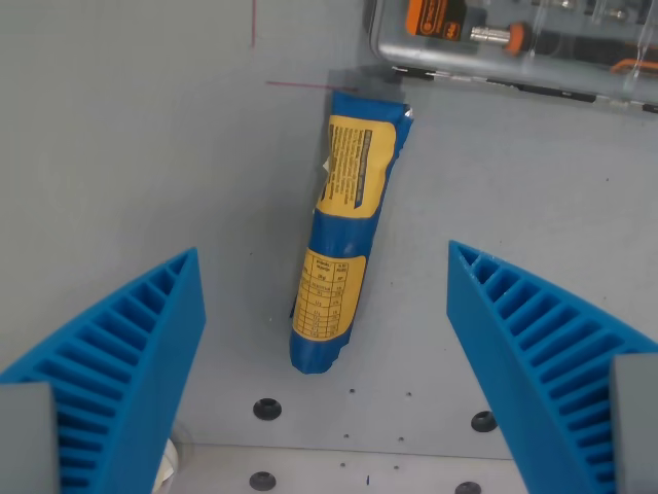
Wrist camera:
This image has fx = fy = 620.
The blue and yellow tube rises 3.6 cm from the table.
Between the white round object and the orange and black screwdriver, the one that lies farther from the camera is the white round object.
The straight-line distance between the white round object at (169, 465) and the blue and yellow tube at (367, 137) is 24.3 cm.
